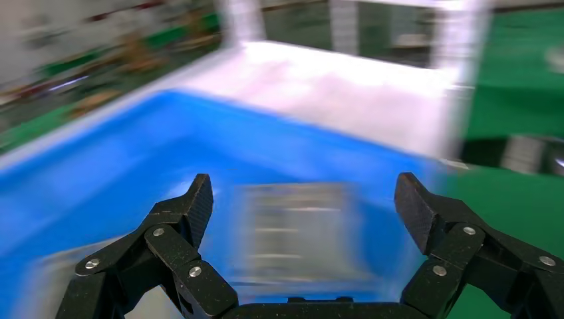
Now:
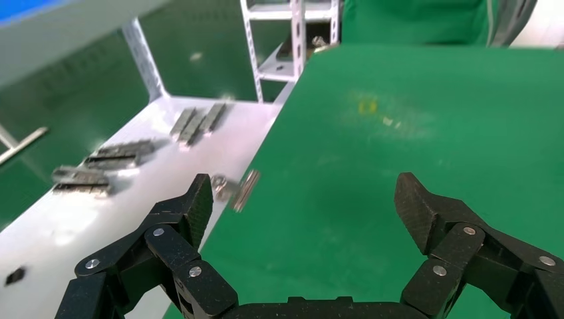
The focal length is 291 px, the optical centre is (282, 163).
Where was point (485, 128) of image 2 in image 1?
out of view
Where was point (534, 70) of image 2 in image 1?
out of view
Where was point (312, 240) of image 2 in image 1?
out of view
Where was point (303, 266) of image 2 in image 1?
out of view
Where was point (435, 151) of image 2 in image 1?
out of view
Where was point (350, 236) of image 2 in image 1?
out of view
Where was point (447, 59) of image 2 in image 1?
out of view
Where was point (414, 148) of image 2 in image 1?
out of view
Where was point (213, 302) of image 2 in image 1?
on the gripper
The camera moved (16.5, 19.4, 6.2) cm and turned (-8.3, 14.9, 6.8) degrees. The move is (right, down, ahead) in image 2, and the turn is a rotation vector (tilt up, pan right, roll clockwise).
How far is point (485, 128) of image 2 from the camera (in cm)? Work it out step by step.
Same point in image 1: out of view, so can't triangulate
Depth ≈ 47.6 cm
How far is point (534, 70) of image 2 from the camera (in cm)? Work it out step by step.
Same point in image 1: out of view, so can't triangulate
Depth ≈ 58.6 cm
